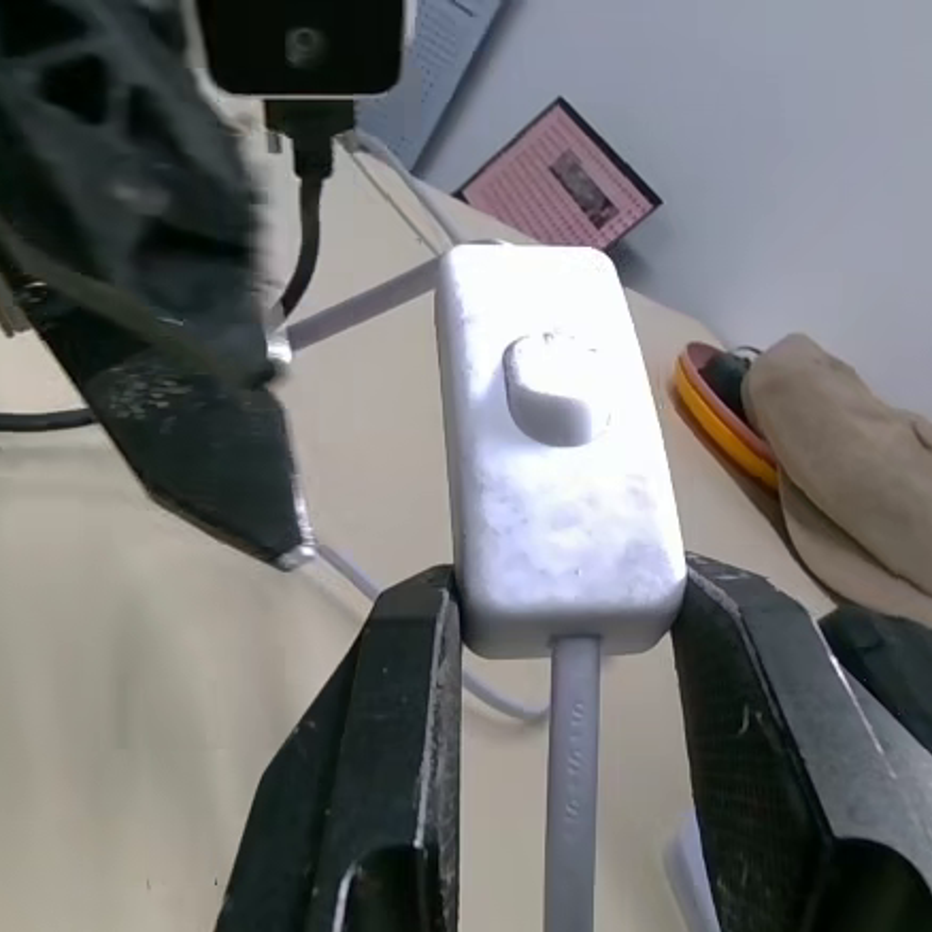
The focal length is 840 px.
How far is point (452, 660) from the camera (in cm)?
8.4
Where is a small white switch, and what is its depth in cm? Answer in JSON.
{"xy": [554, 371], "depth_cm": 10.0}
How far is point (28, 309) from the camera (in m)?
0.137
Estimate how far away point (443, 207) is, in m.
0.646
